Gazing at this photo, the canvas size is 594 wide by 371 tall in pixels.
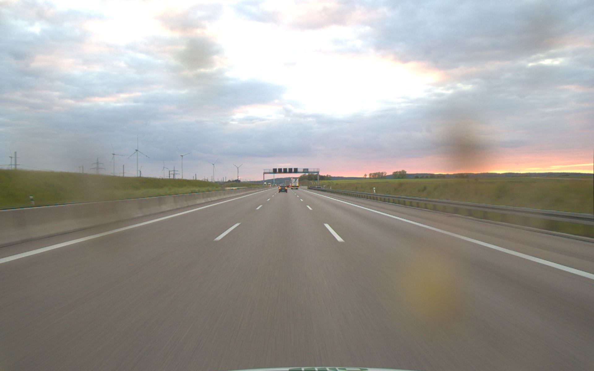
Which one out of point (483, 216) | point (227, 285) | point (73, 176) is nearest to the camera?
point (227, 285)

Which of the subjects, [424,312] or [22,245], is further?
[22,245]

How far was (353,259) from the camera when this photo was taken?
10.2m

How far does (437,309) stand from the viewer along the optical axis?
609cm

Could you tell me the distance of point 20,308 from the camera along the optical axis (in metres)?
6.05

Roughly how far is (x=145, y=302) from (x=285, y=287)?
2.07m

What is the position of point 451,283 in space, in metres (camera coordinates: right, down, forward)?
(2.36, 1.51, 7.86)

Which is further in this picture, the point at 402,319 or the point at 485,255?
the point at 485,255

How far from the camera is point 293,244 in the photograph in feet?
41.3

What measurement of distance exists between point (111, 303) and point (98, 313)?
482mm

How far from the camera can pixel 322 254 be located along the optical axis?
10853mm

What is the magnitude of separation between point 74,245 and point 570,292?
10.8 m

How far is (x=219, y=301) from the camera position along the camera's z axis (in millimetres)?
6544

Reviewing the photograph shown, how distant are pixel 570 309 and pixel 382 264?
3.86 metres

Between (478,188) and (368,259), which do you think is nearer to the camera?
(368,259)

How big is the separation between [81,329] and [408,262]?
640 cm

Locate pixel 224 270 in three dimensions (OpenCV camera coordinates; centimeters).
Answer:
(-140, 151, 904)

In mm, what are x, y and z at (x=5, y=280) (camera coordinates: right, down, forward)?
(-4680, 1478, 7883)

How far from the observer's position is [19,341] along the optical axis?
484 centimetres

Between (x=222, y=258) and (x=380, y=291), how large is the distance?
13.4 feet

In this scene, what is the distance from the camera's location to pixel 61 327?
535 cm

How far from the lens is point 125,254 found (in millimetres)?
10794

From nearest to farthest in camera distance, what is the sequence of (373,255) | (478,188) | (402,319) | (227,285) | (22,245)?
(402,319) → (227,285) → (373,255) → (22,245) → (478,188)
